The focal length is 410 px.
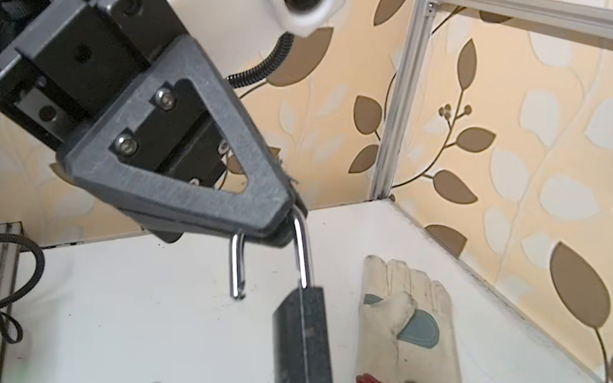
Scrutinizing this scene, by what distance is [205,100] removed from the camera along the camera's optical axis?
5.63 inches

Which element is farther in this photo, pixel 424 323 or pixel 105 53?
pixel 424 323

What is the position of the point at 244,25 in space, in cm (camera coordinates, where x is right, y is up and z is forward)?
(-2.8, 7.2, 18.4)

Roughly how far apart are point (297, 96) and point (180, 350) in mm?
479

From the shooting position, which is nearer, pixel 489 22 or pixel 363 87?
pixel 489 22

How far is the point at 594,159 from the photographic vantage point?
597 mm

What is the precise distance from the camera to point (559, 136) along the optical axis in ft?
2.082

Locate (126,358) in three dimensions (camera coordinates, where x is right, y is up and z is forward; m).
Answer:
(-0.216, -0.186, 0.490)

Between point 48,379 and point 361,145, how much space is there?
2.285 feet

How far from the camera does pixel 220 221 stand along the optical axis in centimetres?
12.8

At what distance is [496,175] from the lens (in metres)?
0.734

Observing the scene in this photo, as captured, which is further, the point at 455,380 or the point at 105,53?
the point at 455,380

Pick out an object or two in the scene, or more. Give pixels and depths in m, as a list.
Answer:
- table [128, 323]: 0.531 m
- black padlock [303, 355]: 0.106 m

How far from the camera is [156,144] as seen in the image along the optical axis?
0.493 ft

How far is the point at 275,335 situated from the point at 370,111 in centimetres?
82.7

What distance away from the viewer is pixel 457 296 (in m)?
0.694

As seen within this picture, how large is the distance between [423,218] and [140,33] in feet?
2.684

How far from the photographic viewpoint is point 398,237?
821 millimetres
